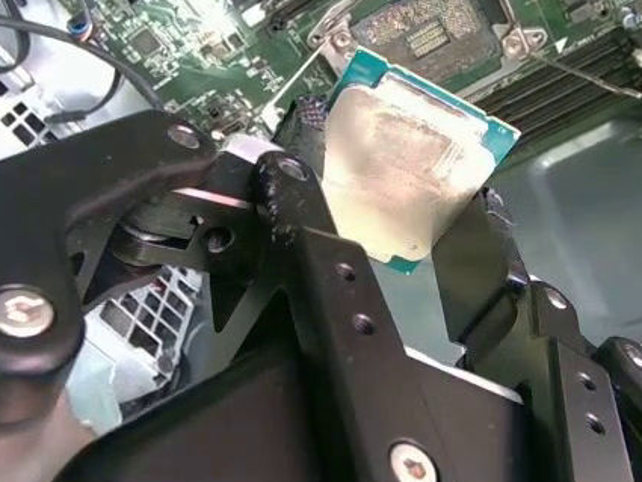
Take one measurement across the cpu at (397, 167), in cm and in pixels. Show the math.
Actual size ≈ 4.1 cm
Edges: (326, 128), (466, 205)
Size in pixels = √((466 − 326)² + (205 − 128)²) = 160 px
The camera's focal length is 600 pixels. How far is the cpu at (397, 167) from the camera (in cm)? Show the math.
Distance from the camera = focal length × actual size ÷ size in pixels = 600 × 4.1 ÷ 160 = 15.4 cm
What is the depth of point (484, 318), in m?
0.128
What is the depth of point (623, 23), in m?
0.283
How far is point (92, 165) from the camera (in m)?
0.086
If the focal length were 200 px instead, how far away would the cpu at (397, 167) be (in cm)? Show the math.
Distance from the camera = focal length × actual size ÷ size in pixels = 200 × 4.1 ÷ 160 = 5.1 cm
